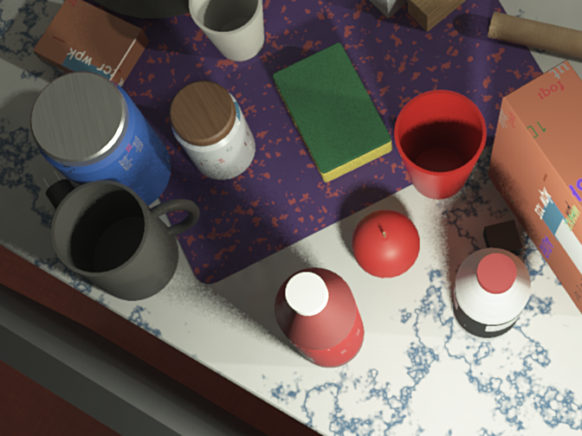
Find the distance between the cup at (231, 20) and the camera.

1.03 meters.

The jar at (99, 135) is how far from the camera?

0.85 meters.

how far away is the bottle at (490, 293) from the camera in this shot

0.79 meters.

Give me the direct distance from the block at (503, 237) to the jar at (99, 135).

0.37 meters.

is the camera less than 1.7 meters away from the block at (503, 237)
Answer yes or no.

Yes.

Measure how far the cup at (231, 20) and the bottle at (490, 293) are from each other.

0.41 meters.

